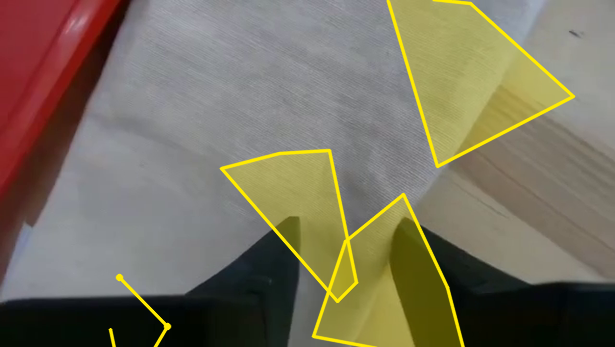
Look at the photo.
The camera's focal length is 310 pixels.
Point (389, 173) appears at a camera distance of 0.098 meters.
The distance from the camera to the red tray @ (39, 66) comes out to 0.095 meters.
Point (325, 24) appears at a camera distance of 0.102 meters.
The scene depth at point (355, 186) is 0.100 meters.
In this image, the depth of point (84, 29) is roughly 0.096 meters.
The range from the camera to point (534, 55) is 0.091 meters.
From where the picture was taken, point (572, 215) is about 0.094 meters away.
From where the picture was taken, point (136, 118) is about 0.112 meters away.
